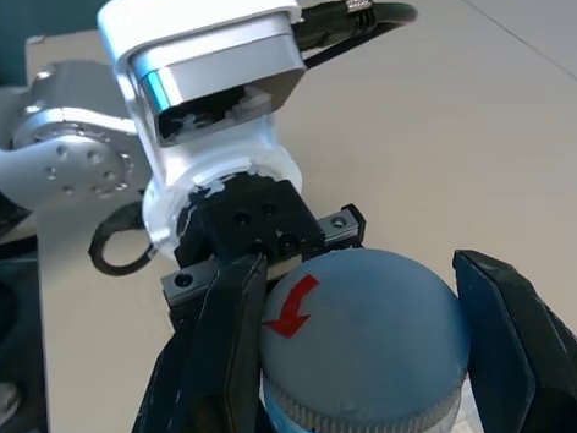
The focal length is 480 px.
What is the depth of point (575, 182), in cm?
46.2
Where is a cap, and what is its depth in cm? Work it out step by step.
Pixel: (361, 339)
Endpoints: (261, 368), (468, 350)
Size in pixels = sqrt((468 - 261)^2 + (368 - 350)^2) = 208 px
Real size: about 4.7 cm
Distance = focal length * real size / size in pixels = 480 * 4.7 / 208 = 10.8 cm
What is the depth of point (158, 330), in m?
0.354
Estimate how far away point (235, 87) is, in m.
0.145
